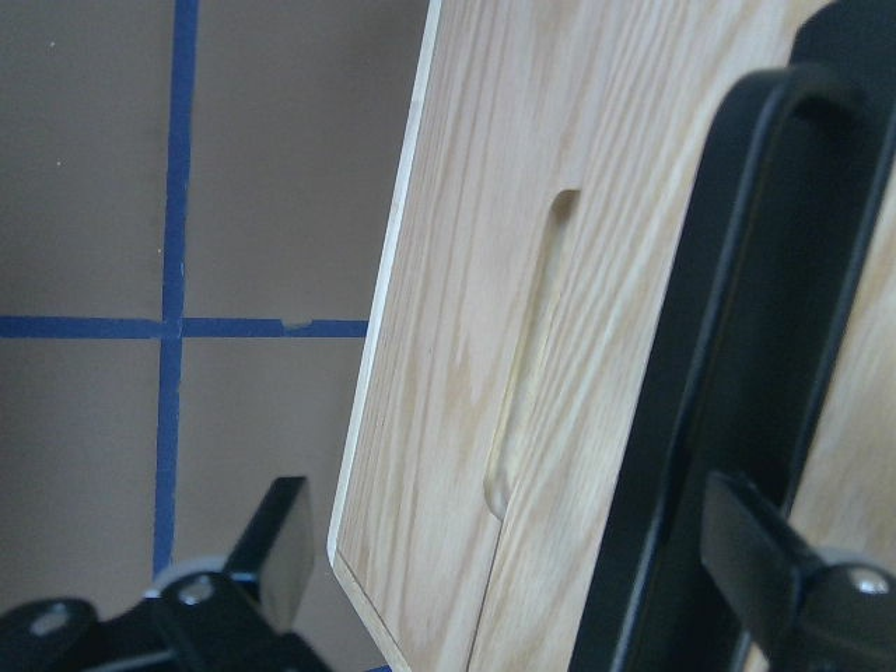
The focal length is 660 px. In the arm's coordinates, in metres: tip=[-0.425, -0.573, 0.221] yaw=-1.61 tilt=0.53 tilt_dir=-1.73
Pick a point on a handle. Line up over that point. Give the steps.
Handle: at (728, 352)
Where the gripper would land: (279, 313)
Offset right in the picture ≈ 0.035 m
Offset up in the picture ≈ 0.038 m (measured parallel to the ground, though from here the point appears below the landing spot)
Picture right, in the arm's axes = (cos(yaw), sin(yaw)) = (cos(-1.61), sin(-1.61)) = (-0.039, -0.999)
Picture up, in the arm's axes = (-sin(yaw), cos(yaw)) = (0.999, -0.039)
Move = offset right * picture right + offset up * picture up = 0.035 * (-0.039, -0.999) + 0.038 * (0.999, -0.039) = (0.037, -0.036) m
Target = tip + move = (-0.425, -0.573) + (0.037, -0.036) = (-0.388, -0.609) m
Distance to move = sqrt(0.037^2 + (-0.036)^2) = 0.052 m
Lined up before moving (within 0.02 m)? 0.052 >= 0.02, so no
